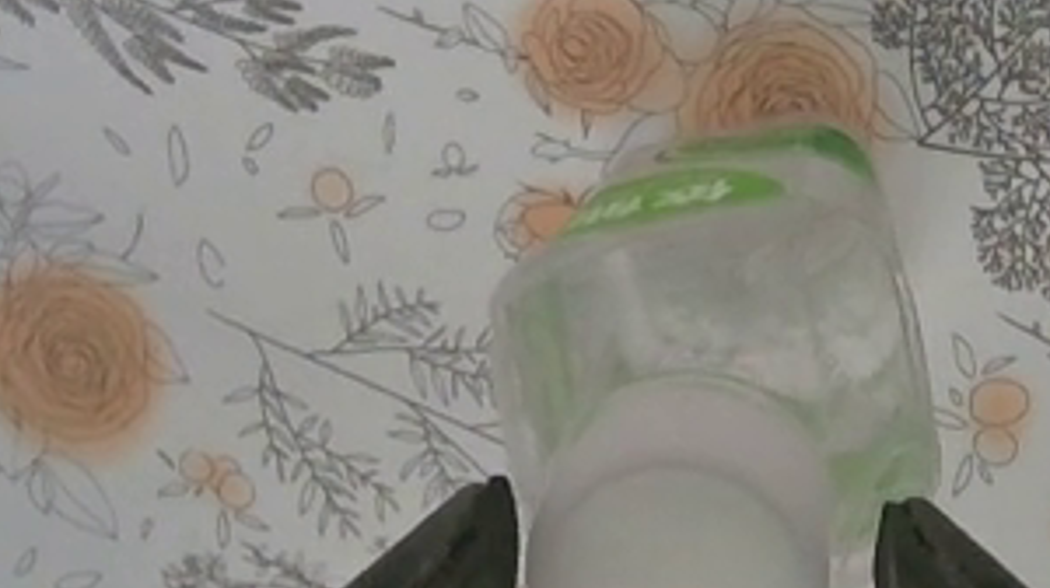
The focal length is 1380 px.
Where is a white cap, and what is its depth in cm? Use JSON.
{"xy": [677, 565], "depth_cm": 14.0}
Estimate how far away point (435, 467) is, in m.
0.317
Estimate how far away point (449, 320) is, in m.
0.306
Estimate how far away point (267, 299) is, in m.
0.308
